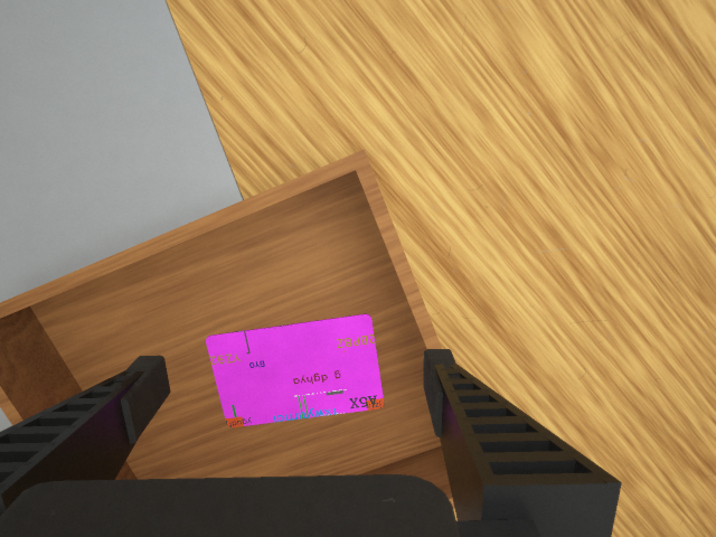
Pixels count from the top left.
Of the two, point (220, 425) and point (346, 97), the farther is point (220, 425).
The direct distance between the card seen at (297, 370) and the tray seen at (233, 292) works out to 5.2 centimeters.
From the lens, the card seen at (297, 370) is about 23.3 centimeters away.
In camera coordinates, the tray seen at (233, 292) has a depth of 22.3 centimeters.
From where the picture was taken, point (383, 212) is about 17.5 centimeters away.
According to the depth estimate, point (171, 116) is 20.5 centimeters from the camera.
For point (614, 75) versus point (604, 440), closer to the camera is point (614, 75).
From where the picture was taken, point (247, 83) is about 20.4 centimeters away.
